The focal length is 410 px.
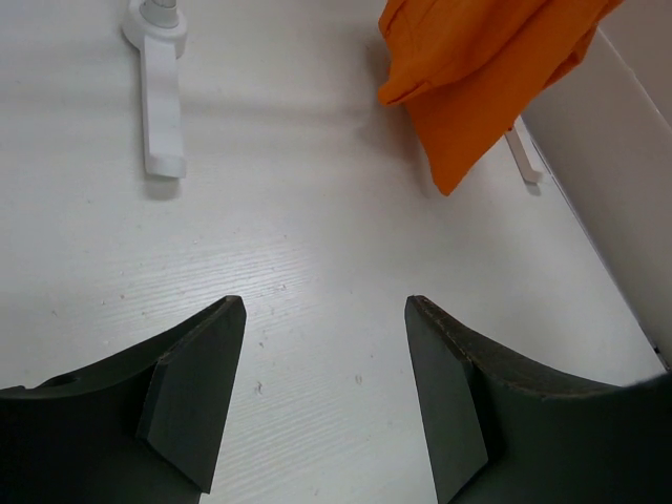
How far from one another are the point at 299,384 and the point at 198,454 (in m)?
0.237

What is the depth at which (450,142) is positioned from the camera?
0.453m

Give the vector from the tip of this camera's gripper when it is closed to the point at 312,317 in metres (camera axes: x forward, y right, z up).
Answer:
(0.217, -0.018, -0.037)

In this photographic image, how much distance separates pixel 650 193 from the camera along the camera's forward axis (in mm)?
606

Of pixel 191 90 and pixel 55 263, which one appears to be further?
pixel 191 90

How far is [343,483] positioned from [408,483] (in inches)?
2.37

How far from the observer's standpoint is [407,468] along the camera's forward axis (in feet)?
1.129

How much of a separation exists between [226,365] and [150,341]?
1.29 inches

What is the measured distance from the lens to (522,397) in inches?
2.23

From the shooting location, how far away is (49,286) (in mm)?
286

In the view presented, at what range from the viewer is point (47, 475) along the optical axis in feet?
0.185

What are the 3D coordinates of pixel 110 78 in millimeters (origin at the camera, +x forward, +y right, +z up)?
(379, -213, 168)

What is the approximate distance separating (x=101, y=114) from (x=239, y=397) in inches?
10.74

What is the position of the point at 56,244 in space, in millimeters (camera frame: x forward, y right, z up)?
(300, -208, 10)

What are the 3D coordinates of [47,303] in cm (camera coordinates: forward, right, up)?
(28.2, -20.2, -3.2)

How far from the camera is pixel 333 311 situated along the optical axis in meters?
0.378

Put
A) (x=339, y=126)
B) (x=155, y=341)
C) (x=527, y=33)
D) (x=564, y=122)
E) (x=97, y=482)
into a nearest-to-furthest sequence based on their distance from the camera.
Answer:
1. (x=97, y=482)
2. (x=155, y=341)
3. (x=527, y=33)
4. (x=339, y=126)
5. (x=564, y=122)

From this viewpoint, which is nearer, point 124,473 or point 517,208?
point 124,473

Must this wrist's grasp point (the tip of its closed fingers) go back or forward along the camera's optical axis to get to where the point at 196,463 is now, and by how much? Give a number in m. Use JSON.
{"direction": "back", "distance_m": 0.047}

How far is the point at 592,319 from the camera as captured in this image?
1.793 feet

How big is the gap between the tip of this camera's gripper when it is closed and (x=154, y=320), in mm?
208

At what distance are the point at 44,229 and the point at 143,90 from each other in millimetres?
155

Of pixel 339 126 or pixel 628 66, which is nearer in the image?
pixel 339 126

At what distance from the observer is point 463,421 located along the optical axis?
8.4cm

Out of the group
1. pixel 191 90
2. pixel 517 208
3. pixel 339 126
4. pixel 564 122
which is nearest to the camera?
pixel 191 90

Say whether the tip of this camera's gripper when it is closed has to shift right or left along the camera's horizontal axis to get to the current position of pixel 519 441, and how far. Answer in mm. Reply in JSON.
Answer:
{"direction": "right", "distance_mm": 32}

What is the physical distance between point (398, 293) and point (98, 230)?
27.5 cm
